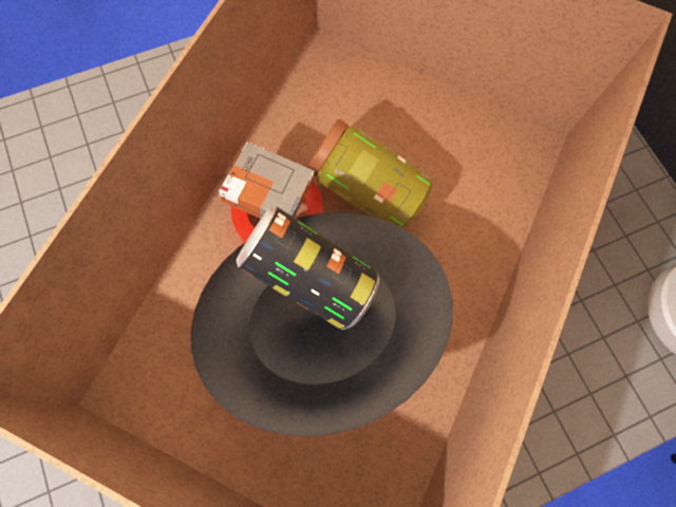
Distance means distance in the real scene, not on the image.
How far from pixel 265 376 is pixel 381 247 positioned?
0.603 ft

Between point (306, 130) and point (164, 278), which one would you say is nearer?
point (164, 278)

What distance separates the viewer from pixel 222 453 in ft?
1.870

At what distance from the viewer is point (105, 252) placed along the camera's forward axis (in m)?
0.496

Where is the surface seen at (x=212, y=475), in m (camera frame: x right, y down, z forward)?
(-0.137, 0.243, 0.563)

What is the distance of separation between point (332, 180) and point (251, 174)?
91 millimetres

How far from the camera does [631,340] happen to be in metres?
0.623

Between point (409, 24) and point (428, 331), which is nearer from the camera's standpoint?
point (428, 331)

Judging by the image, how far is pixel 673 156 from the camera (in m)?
0.758

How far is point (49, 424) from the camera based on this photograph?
444 mm

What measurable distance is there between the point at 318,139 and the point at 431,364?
368mm

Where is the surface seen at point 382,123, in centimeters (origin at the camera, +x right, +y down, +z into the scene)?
(6.2, -18.0, 70.7)

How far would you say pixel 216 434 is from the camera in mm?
576

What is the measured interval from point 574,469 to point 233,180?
19.62 inches

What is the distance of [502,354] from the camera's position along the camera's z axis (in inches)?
20.39

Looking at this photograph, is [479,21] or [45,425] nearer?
[45,425]

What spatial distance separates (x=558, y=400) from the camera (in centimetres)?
59.9

